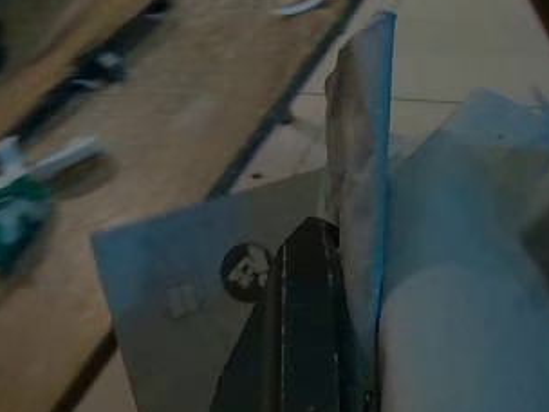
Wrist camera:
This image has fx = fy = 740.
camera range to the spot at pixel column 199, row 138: 0.319 m
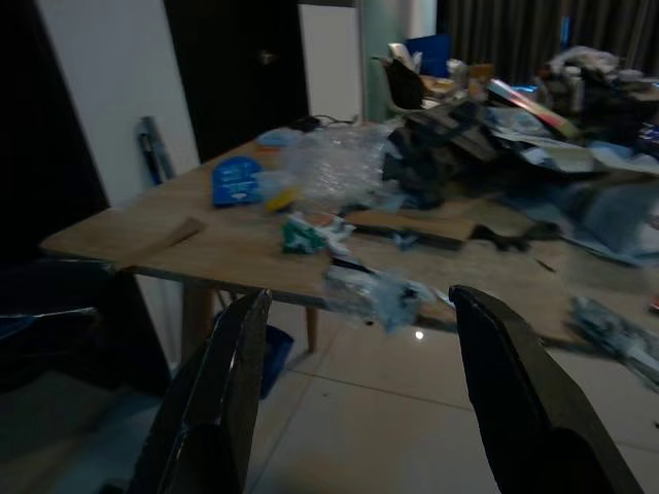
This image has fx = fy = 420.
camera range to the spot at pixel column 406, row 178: 0.517 m
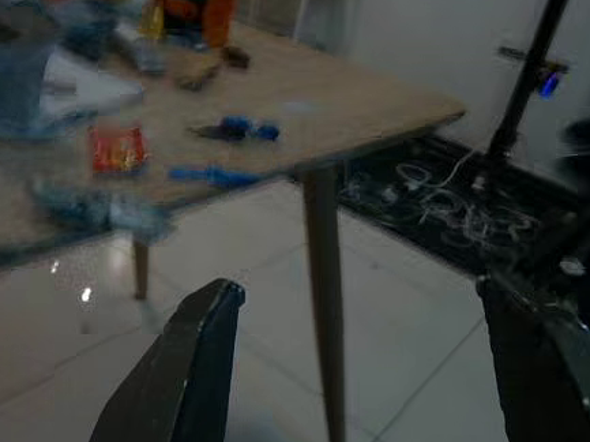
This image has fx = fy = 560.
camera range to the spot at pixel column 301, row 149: 0.505 m
